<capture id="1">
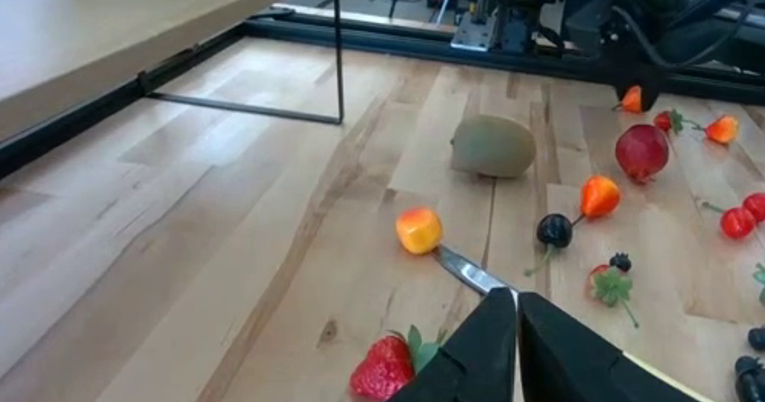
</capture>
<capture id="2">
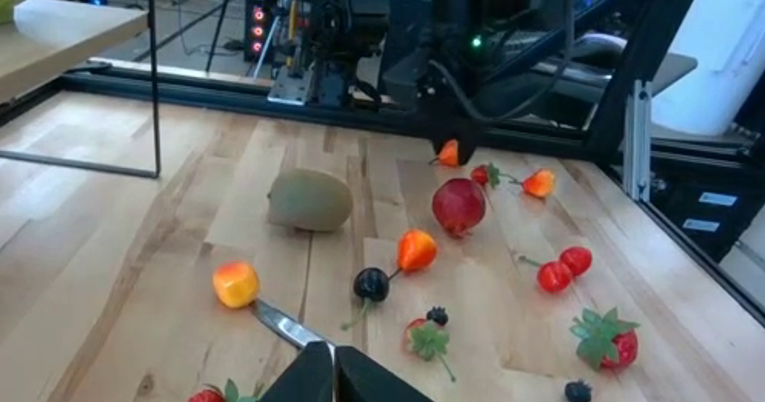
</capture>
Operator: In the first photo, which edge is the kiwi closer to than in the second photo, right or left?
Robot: right
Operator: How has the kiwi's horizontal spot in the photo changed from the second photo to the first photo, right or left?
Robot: right
